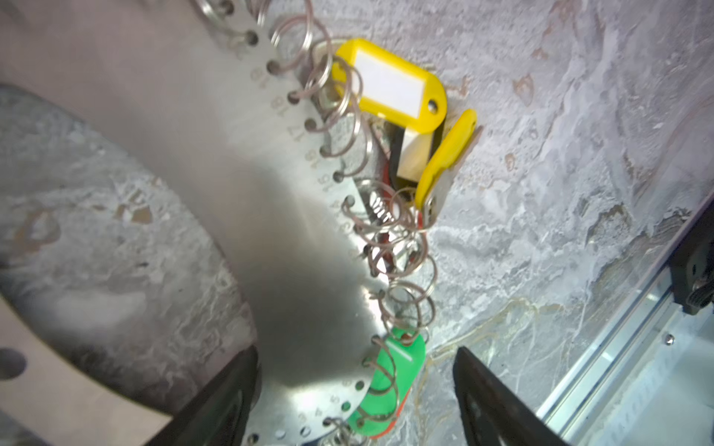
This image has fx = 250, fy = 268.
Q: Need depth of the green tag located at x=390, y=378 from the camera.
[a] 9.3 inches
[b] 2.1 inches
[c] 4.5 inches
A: [c]
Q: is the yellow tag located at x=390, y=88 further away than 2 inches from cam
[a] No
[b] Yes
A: [b]
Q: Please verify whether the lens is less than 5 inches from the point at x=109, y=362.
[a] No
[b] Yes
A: [b]
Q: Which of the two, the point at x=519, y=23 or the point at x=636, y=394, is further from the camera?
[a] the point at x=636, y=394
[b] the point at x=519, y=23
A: [a]
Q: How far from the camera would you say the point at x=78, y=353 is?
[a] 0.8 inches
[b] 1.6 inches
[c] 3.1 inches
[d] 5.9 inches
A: [c]
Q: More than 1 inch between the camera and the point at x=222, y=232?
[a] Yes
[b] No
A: [a]
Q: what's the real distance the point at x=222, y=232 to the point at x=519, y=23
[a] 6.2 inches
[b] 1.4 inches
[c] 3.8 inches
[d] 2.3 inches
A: [a]
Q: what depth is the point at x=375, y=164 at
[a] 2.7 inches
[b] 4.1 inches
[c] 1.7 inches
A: [b]
